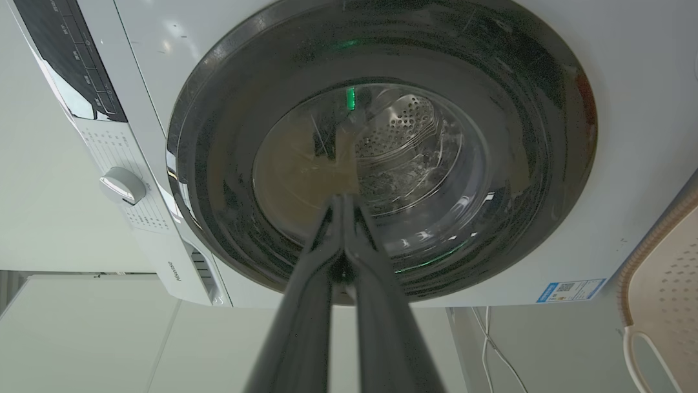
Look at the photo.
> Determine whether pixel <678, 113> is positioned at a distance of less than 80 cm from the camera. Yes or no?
Yes.
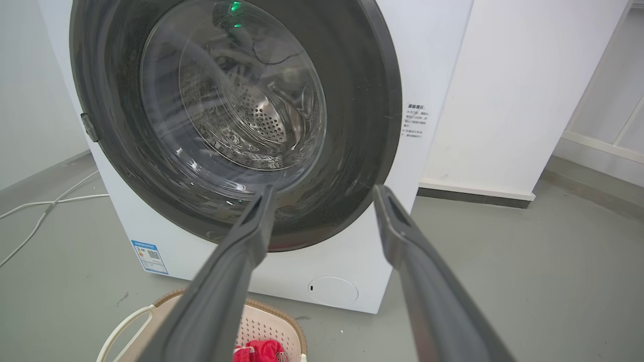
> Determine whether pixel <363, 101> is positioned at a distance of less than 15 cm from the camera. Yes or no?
No.
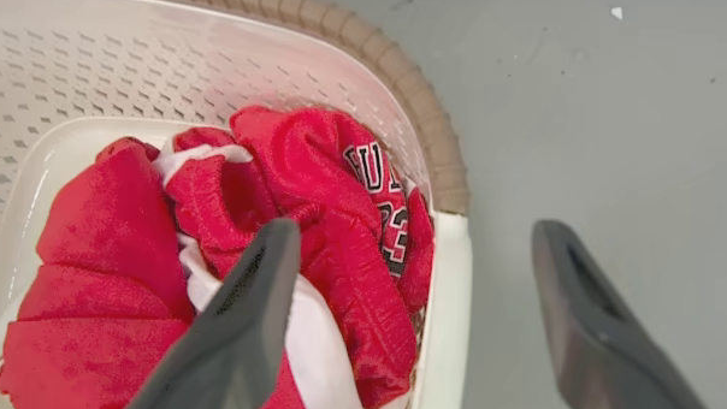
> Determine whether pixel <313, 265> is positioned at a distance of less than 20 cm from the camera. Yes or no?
No.
